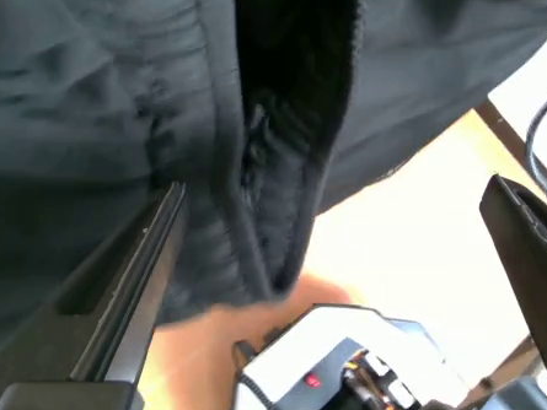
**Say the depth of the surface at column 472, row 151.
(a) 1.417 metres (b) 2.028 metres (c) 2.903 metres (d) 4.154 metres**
(a)

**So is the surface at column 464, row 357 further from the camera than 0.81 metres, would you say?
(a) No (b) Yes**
(b)

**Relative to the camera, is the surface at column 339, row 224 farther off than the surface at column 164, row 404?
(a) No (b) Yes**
(b)

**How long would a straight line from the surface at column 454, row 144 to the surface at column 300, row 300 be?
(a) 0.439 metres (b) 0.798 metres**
(b)

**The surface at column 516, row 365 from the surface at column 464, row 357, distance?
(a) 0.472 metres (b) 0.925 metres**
(b)

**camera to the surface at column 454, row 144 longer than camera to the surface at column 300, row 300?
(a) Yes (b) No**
(a)

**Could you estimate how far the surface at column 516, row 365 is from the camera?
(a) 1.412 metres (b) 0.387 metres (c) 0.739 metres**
(b)

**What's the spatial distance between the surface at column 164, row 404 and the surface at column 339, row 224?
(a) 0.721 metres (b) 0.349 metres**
(a)

